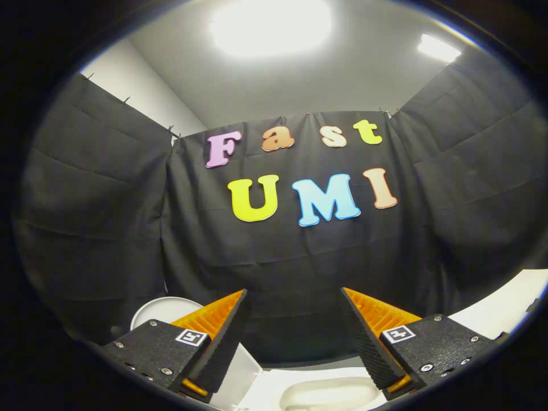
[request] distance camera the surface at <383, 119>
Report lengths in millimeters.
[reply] 1274
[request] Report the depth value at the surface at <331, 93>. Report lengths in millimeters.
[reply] 2049
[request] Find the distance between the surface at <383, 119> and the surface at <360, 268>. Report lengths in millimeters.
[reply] 1421
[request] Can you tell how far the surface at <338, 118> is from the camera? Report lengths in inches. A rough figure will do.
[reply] 53
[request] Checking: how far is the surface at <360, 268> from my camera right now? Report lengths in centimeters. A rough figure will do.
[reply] 93
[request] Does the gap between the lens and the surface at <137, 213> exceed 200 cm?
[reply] No.
